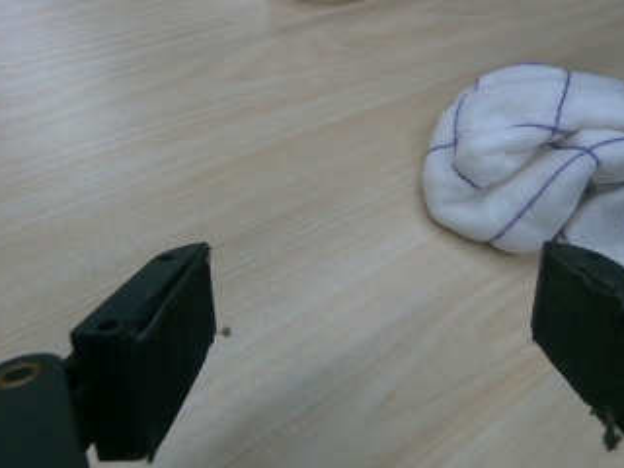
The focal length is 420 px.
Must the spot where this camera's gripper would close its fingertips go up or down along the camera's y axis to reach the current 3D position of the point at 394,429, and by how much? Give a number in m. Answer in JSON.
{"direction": "down", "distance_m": 0.054}

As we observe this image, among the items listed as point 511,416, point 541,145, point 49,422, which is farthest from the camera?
point 541,145

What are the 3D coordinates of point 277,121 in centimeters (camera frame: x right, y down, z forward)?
(-1.6, -5.5, 21.1)

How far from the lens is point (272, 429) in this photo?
0.128m

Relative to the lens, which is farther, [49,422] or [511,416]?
[511,416]

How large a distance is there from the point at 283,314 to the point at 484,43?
0.240m

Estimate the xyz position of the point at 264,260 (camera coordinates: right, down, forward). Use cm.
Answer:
(-1.8, 1.0, 16.3)

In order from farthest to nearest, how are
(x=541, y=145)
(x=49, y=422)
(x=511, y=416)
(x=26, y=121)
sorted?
(x=26, y=121) > (x=541, y=145) > (x=511, y=416) > (x=49, y=422)

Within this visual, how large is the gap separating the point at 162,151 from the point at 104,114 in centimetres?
3.7

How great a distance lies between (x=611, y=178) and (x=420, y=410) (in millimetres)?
118

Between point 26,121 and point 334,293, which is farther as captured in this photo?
point 26,121

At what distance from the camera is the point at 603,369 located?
0.225 ft

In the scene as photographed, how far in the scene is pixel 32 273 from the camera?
0.151 metres

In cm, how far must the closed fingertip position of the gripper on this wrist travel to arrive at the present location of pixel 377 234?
6.4

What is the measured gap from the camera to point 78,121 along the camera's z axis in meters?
0.197

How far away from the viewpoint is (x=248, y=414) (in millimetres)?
130

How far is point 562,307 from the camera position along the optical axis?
0.264ft

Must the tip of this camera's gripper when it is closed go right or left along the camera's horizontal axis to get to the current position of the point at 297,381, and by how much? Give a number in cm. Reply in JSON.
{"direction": "left", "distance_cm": 2.2}

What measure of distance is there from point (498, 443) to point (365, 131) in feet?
0.487

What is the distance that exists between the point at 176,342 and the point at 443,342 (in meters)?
0.103

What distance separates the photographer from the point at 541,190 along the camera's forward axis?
0.160m

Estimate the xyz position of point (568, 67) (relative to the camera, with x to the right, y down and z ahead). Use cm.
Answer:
(17.3, -11.3, 27.2)

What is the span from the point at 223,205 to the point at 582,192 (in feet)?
0.472

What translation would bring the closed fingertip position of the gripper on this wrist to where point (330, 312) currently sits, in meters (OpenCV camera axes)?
(-0.011, 0.021, 0.040)

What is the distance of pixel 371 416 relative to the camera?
13.3cm

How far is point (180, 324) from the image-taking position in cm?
8.1

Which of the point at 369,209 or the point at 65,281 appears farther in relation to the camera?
the point at 369,209
